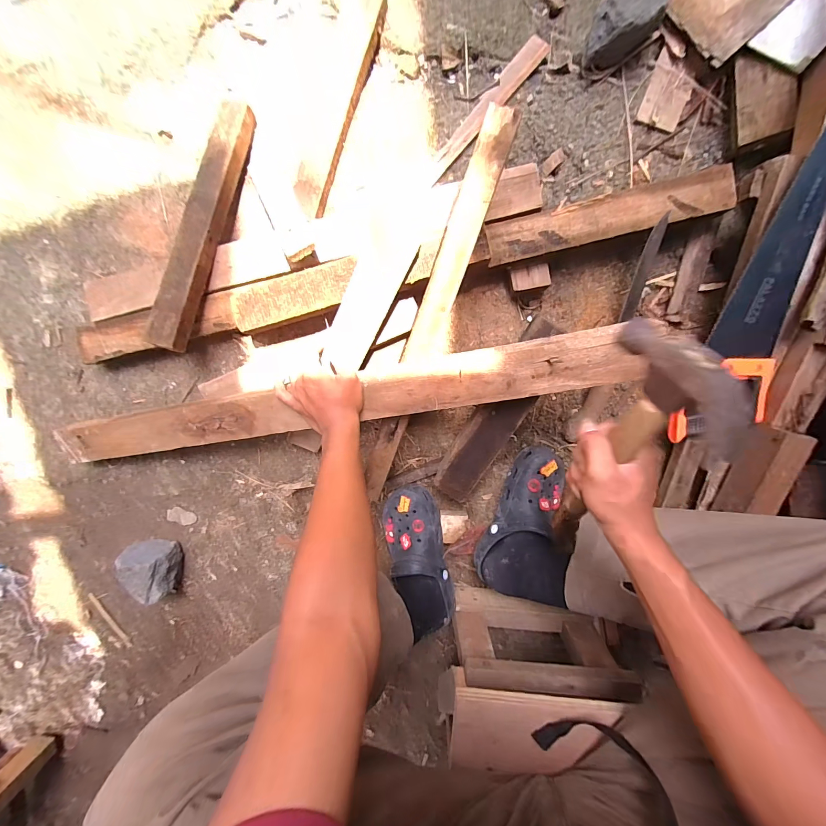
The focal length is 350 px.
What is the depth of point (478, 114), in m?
0.55
